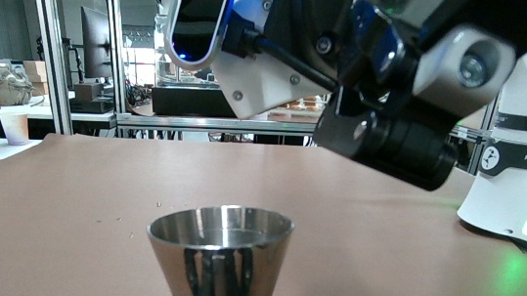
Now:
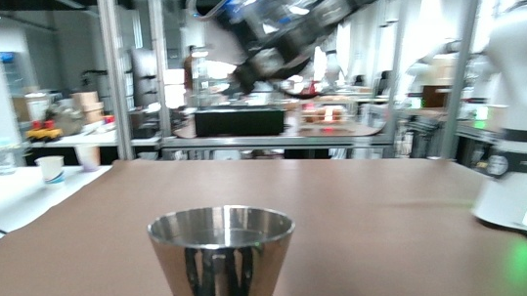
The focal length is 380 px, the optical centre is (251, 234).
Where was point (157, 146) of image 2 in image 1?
[111, 122]
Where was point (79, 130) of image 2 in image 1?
[26, 100]
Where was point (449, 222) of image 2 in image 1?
[428, 224]
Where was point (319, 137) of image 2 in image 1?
[291, 123]
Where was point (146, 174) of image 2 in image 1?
[85, 152]
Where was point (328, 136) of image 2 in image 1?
[300, 122]
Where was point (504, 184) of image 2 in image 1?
[495, 181]
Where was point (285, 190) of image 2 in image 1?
[241, 178]
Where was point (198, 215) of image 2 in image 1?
moved
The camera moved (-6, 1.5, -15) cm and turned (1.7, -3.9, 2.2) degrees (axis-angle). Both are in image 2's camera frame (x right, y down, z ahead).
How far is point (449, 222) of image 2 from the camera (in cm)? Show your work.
Match in image 1: (428, 224)
Lens distortion: small
Without the rotation = (428, 224) rotated by (-1.7, 3.9, -2.2) degrees = (460, 228)
Shift in x = 460 - 449 = 11 px
Pixels from centre = 460 - 251 = 209 px
Depth = (focal length * move right - pixels from centre * move ahead) / shift = (380 * (-6) - 209 * (-15)) / 11 = (-2280 - (-3135)) / 11 = 855 / 11 = 77.7 cm
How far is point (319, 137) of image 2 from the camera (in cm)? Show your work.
Match in image 1: (291, 123)
Lens distortion: small
Without the rotation = (291, 123) rotated by (-1.7, 3.9, -2.2) degrees = (313, 132)
Shift in x = 313 - 319 = -6 px, too small to triangulate
Estimated depth: about 193.9 cm
